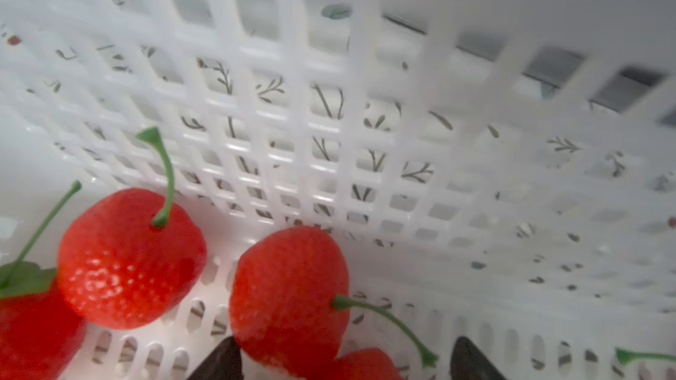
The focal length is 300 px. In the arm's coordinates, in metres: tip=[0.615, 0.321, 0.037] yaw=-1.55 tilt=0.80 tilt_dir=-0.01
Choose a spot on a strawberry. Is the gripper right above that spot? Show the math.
Strawberry: at (132, 248)
Where the gripper would land: (351, 355)
Offset right in the image: about -0.061 m
Offset up in the image: about 0.027 m
Image right, in the arm's axes = (cos(yaw), sin(yaw)) = (cos(-1.55), sin(-1.55)) = (0.021, -1.000)
Image up, in the arm's axes = (-sin(yaw), cos(yaw)) = (1.000, 0.021)
Move = offset right * image right + offset up * image up = -0.061 * (0.021, -1.000) + 0.027 * (1.000, 0.021) = (0.026, 0.062) m
Target = tip + move = (0.615, 0.321) + (0.026, 0.062) = (0.641, 0.383) m
Length of the move = sqrt(0.026^2 + 0.062^2) = 0.067 m
Lined up (within 0.02 m)? 0.067 >= 0.02, so no
